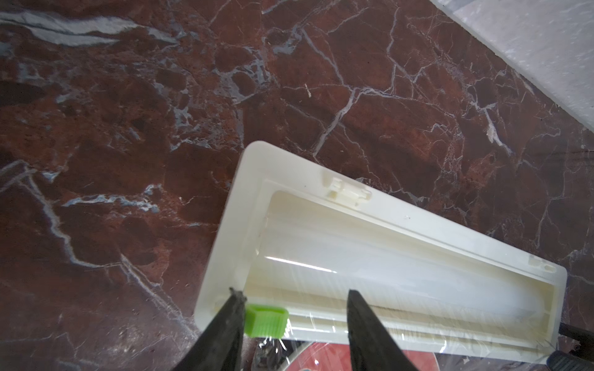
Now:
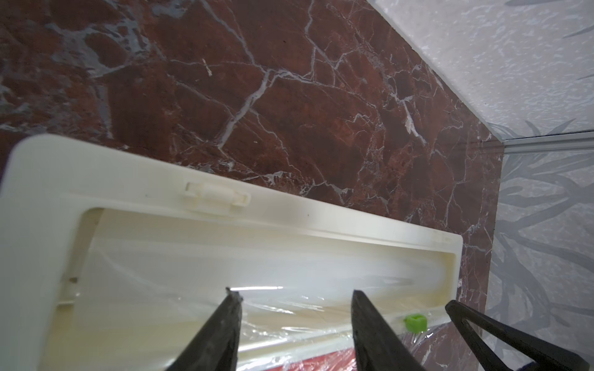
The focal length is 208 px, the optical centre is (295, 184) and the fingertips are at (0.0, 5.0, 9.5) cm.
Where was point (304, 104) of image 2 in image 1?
[384, 117]
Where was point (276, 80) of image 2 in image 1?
[360, 96]
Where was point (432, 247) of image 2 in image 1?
[526, 272]
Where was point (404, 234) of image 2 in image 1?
[496, 252]
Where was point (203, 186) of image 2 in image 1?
[342, 183]
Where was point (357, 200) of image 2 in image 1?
[433, 209]
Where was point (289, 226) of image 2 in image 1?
[393, 225]
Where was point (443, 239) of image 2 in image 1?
[543, 267]
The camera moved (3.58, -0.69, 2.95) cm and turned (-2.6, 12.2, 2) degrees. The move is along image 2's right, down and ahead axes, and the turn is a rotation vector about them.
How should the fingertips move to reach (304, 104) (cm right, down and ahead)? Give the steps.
Match in image 1: (384, 117)
Lens distortion: small
Corrected for the turn = (384, 117) rotated by (2.6, -12.2, -2) degrees = (334, 109)
Disparity in x = 334 - 304 = 30 px
Pixels from centre = 334 - 295 = 39 px
Depth = (focal length * move right - pixels from centre * move ahead) / disparity = (208 * 3.58 - 39 * 2.95) / 30 = (744.64 - 115.05) / 30 = 629.59 / 30 = 21.0 cm
Right of the camera: about 0.9 cm
Down from the camera: about -7.5 cm
Offset = (right, down, depth) - fingertips = (0.9, -7.5, 21.0) - (0.0, 5.0, 9.5) = (0.9, -12.5, 11.5) cm
Between the fingers? no
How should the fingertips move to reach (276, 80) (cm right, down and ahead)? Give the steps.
Match in image 1: (360, 96)
Lens distortion: small
Corrected for the turn = (360, 96) rotated by (2.6, -12.2, -2) degrees = (311, 87)
Disparity in x = 311 - 276 = 35 px
Pixels from centre = 311 - 295 = 16 px
Depth = (focal length * move right - pixels from centre * move ahead) / disparity = (208 * 3.58 - 16 * 2.95) / 35 = (744.64 - 47.2) / 35 = 697.44 / 35 = 19.9 cm
Right of the camera: about -1.9 cm
Down from the camera: about -9.3 cm
Offset = (right, down, depth) - fingertips = (-1.9, -9.3, 19.9) - (0.0, 5.0, 9.5) = (-1.9, -14.3, 10.4) cm
Between the fingers? no
